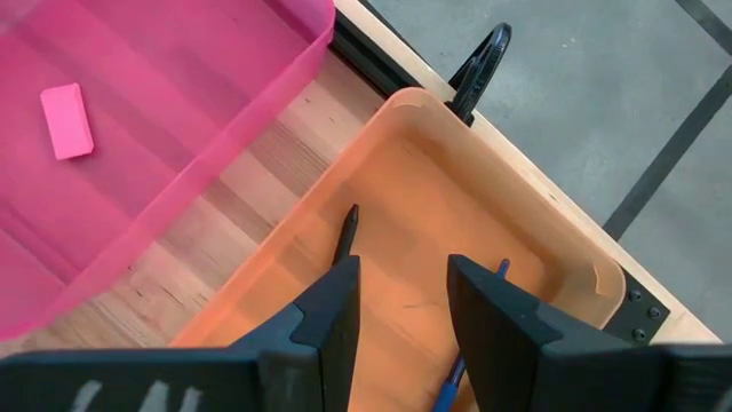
Input: Work out how far the gripper fingertips are from the black pen. Round it. Write numbers in words.
Output: six inches
Input: Please say distance from gripper finger tip until the pink eraser. Round it. Write numbers in words.
Output: eleven inches
